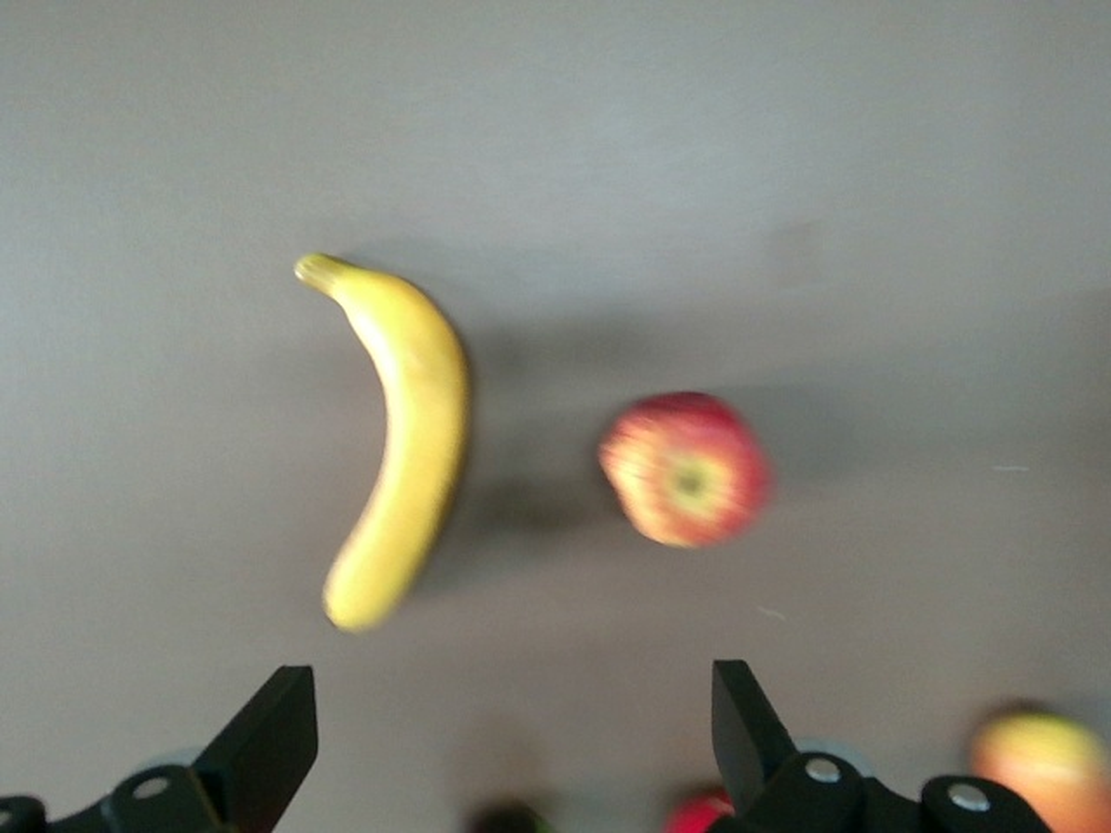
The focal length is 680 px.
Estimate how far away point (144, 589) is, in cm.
37.8
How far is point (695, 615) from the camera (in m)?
0.378
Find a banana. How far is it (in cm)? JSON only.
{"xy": [414, 347], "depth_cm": 31.5}
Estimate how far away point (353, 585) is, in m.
0.340
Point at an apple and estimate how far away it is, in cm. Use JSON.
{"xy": [684, 464], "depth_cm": 29.1}
